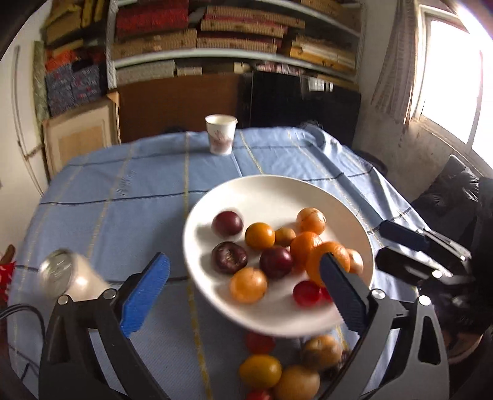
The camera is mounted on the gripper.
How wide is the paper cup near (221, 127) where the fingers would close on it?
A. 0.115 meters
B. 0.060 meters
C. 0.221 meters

B.

